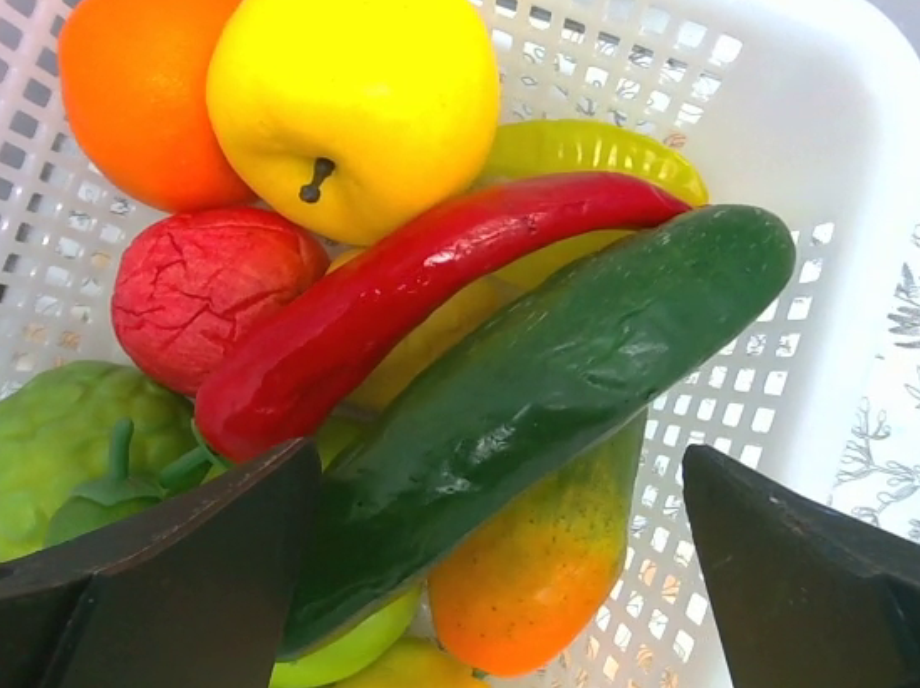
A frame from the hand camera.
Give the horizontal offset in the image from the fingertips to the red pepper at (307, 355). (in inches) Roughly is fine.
Left by 2 in.
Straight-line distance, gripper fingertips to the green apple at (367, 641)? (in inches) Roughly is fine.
3 in.
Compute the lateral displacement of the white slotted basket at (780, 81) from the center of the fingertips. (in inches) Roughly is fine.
Right by 3 in.
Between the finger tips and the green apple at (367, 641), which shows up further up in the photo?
The finger tips.
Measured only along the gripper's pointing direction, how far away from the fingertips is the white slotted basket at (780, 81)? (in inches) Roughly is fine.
4 in.
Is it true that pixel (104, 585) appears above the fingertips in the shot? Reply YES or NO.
NO.
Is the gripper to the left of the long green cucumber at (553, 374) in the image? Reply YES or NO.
YES.
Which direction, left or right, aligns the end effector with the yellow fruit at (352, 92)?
Left.
